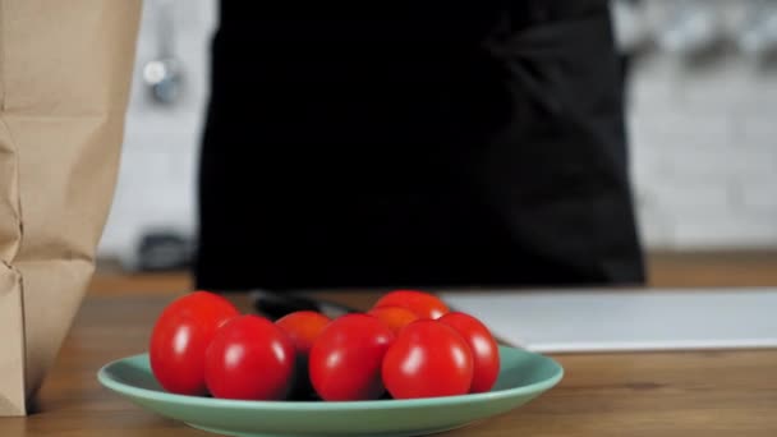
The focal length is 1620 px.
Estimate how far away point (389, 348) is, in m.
0.738
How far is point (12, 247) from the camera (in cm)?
79.4
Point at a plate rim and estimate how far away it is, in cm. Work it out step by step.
Position in the image: (323, 406)
Edges: (101, 383), (561, 376)
Apparent span = sqrt((561 - 101)^2 + (383 - 376)^2) = 460 px
Actual span: about 20.7 cm
Depth = focal length * actual span / apparent span = 1620 * 20.7 / 460 = 72.9 cm
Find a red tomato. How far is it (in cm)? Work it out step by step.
Position in the image: (187, 340)
Edges: (165, 389), (207, 291)
Apparent span = sqrt((207 - 165)^2 + (389 - 291)^2) = 107 px
Actual span: about 5.0 cm
Depth = focal length * actual span / apparent span = 1620 * 5.0 / 107 = 75.7 cm
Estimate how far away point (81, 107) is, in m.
0.808
